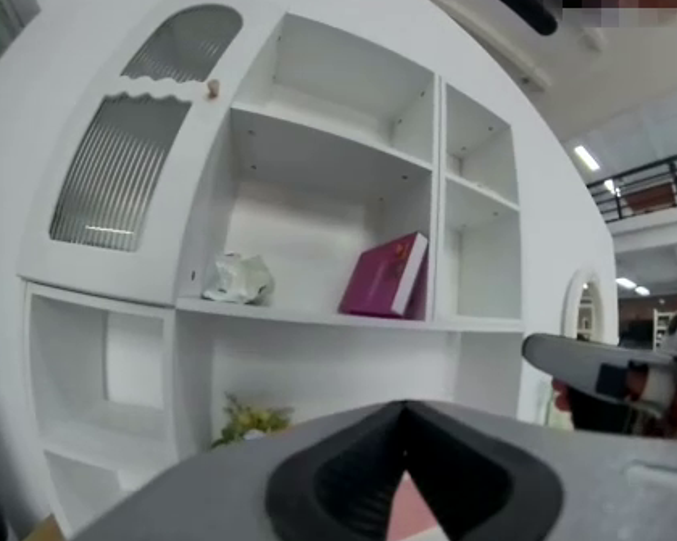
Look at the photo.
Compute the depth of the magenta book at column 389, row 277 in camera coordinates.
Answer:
The distance from the camera to the magenta book at column 389, row 277 comes out to 43.5 cm.
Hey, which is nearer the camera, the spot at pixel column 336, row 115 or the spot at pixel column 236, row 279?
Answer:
The spot at pixel column 336, row 115 and the spot at pixel column 236, row 279 differ in depth, and the closer of them is the spot at pixel column 236, row 279.
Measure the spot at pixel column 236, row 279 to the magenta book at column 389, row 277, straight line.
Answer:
Going straight from the spot at pixel column 236, row 279 to the magenta book at column 389, row 277 covers 27.3 cm.
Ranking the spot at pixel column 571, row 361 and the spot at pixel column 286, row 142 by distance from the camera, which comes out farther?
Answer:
Of the two, the spot at pixel column 571, row 361 and the spot at pixel column 286, row 142, the farther is the spot at pixel column 286, row 142.
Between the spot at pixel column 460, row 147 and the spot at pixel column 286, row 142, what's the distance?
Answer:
The actual distance between the spot at pixel column 460, row 147 and the spot at pixel column 286, row 142 is close to 60.6 cm.
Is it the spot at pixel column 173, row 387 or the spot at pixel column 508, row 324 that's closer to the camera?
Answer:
Of the spot at pixel column 173, row 387 and the spot at pixel column 508, row 324, the camera is closer to the spot at pixel column 173, row 387.
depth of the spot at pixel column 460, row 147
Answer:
In camera coordinates, the spot at pixel column 460, row 147 has a depth of 71.5 cm.
